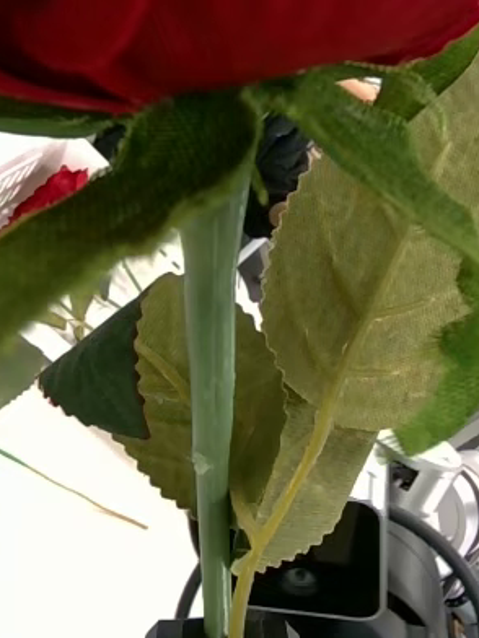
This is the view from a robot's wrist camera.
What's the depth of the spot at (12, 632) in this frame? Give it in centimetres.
It's 45.6 centimetres away.
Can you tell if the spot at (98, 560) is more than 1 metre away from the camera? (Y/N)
N.
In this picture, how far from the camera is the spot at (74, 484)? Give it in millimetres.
Roughly 592 millimetres from the viewpoint.
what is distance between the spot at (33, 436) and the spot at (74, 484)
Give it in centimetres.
Somewhere around 5.8 centimetres.
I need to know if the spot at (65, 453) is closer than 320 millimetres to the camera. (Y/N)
N.
